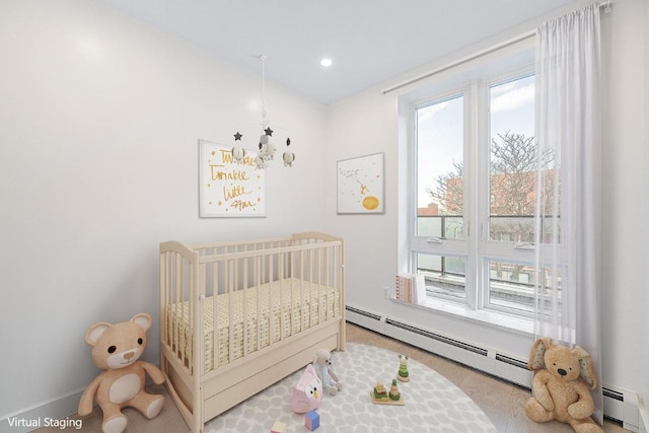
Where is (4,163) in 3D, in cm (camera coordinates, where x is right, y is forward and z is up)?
(-177, 146, 29)

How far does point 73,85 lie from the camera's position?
166 centimetres

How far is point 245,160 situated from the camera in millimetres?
2506

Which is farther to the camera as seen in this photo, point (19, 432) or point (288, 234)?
point (288, 234)

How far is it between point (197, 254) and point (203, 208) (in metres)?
0.86

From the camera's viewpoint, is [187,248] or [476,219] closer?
[187,248]

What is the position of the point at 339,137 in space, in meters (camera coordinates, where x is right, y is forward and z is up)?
(0.18, 3.22, 0.96)

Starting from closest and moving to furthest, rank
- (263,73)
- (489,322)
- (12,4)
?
1. (12,4)
2. (489,322)
3. (263,73)

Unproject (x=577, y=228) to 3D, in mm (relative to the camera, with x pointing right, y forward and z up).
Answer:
(1566, 1637, -75)

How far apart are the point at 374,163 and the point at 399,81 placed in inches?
33.0

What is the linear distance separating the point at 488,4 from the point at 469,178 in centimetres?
127

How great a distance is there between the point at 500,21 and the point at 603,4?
538 millimetres

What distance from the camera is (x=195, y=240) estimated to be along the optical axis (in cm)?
219

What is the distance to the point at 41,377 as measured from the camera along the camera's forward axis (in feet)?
5.14

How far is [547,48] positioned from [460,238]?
1525 millimetres

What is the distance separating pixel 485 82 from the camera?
2.33 meters

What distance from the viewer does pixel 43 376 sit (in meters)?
1.58

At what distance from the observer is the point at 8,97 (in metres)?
1.47

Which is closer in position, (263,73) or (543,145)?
(543,145)

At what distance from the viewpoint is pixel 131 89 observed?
6.16ft

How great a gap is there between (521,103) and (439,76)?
2.30 ft

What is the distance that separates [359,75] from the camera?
267cm

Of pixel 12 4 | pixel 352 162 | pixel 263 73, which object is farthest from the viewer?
pixel 352 162
